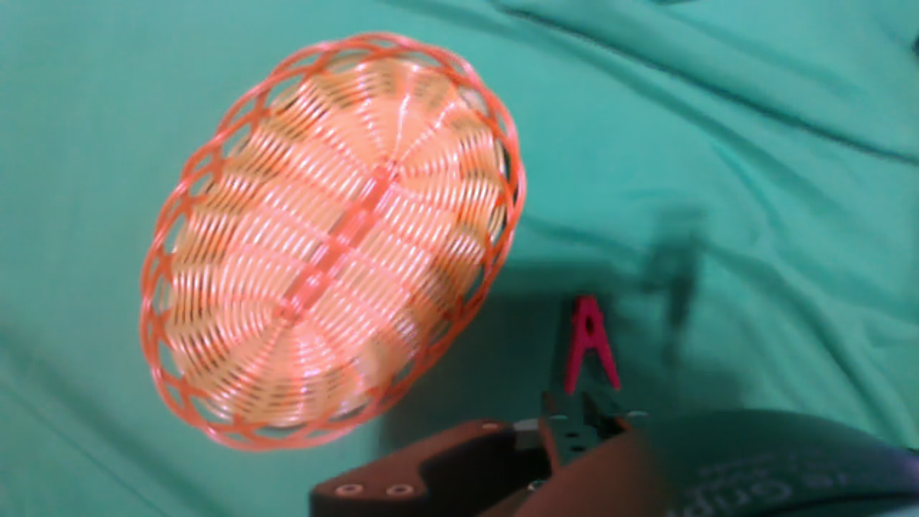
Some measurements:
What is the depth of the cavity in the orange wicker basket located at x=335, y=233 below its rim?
3.2 cm.
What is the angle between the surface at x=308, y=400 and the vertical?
53 deg.
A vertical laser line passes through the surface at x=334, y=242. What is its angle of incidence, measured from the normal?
4 deg.
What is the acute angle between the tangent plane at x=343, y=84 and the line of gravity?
46 deg.
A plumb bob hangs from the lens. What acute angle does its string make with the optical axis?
8 deg.
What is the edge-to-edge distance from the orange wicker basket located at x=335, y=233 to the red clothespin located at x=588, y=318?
5.2 cm.
